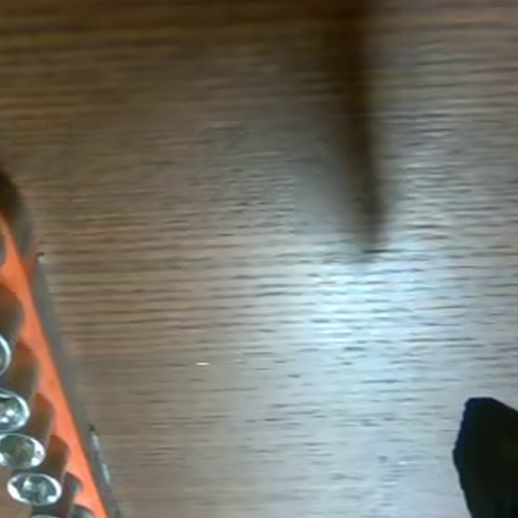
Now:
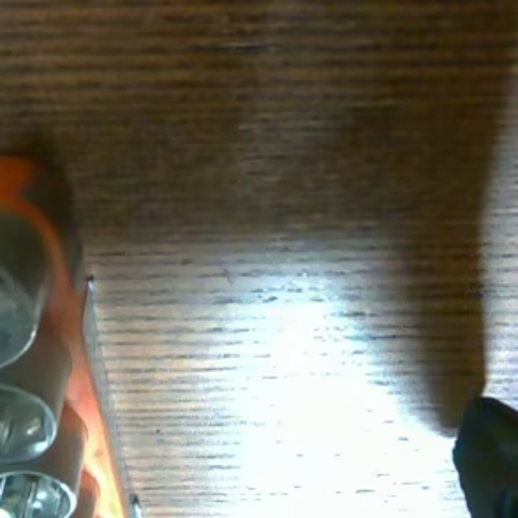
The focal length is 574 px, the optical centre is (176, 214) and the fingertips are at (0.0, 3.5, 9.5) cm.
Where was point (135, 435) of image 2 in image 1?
[87, 376]
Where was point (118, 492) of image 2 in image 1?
[72, 417]
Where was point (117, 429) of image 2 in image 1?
[71, 370]
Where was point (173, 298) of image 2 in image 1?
[103, 268]
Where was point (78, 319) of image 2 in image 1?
[28, 284]
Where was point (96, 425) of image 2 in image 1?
[47, 361]
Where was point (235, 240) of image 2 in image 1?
[145, 224]
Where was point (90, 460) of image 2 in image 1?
[44, 387]
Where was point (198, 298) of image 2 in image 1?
[122, 267]
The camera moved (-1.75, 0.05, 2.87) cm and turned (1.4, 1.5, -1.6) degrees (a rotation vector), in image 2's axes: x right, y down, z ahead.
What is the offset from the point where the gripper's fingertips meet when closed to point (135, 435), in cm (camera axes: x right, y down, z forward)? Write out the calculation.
Match in image 1: (87, 376)
Lens distortion: small
Without the rotation = (87, 376) rotated by (-1.4, -1.5, 1.6) degrees = (66, 389)
Parallax in x = 66 − 135 = -69 px
Pixels from centre = 66 − 176 = -110 px
Depth = (focal length × move right − pixels from centre × move ahead) / parallax = (574 × (-1.75) − (-110) × 2.87) / (-69) = (-1004.5 − (-315.7)) / (-69) = -688.8 / (-69) = 10.0 cm
Right of the camera = (x − centre x) × depth / focal length = (135 − 176) × 10.0 / 574 = -0.7 cm
Down from the camera = (y − centre y) × depth / focal length = (435 − 214) × 10.0 / 574 = 3.9 cm
From the fingertips = (right, down, depth) − fingertips = (-0.7, 3.9, 10.0) − (0.0, 3.5, 9.5) = (-0.7, 0.4, 0.5) cm
Would the fingertips close on that exact spot? yes
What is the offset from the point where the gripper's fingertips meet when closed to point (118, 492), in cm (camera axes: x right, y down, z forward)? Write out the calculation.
Match in image 1: (72, 417)
Lens distortion: small
Without the rotation = (72, 417) rotated by (-1.4, -1.5, 1.6) degrees = (49, 431)
Parallax in x = 49 − 118 = -69 px
Pixels from centre = 49 − 176 = -127 px
Depth = (focal length × move right − pixels from centre × move ahead) / parallax = (574 × (-1.75) − (-127) × 2.87) / (-69) = (-1004.5 − (-364.49)) / (-69) = -640.01 / (-69) = 9.3 cm
Right of the camera = (x − centre x) × depth / focal length = (118 − 176) × 9.3 / 574 = -0.9 cm
Down from the camera = (y − centre y) × depth / focal length = (492 − 214) × 9.3 / 574 = 4.5 cm
From the fingertips = (right, down, depth) − fingertips = (-0.9, 4.5, 9.3) − (0.0, 3.5, 9.5) = (-0.9, 1.0, -0.2) cm
Would the fingertips close on that exact spot? yes
